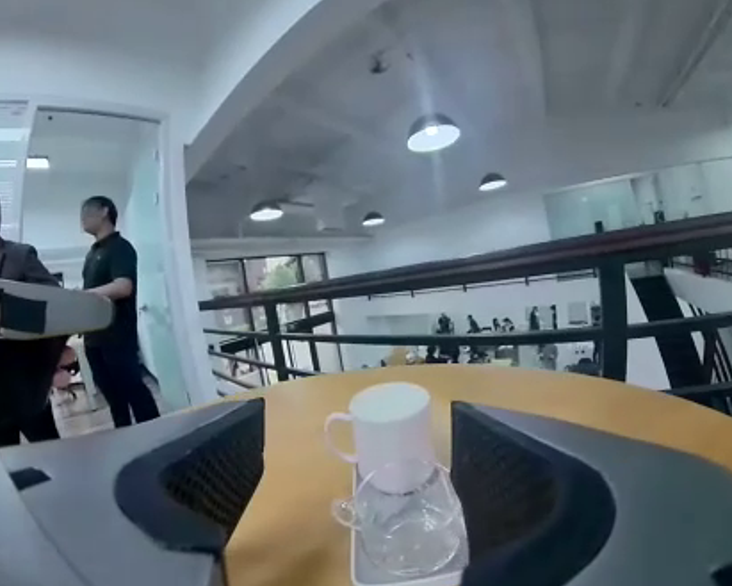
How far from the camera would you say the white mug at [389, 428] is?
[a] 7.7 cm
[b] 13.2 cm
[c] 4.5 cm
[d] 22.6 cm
[d] 22.6 cm
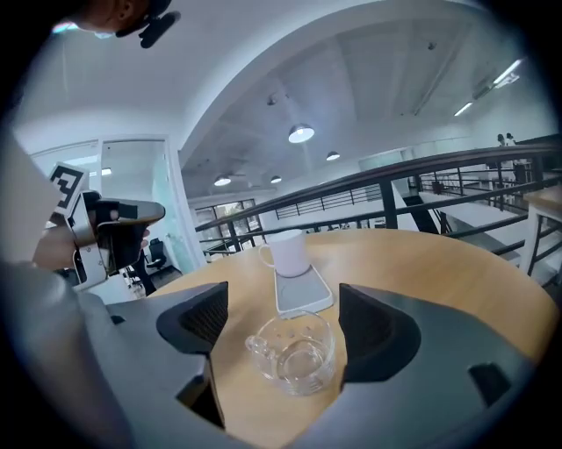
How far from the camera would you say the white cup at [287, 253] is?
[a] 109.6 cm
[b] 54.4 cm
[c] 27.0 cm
[c] 27.0 cm
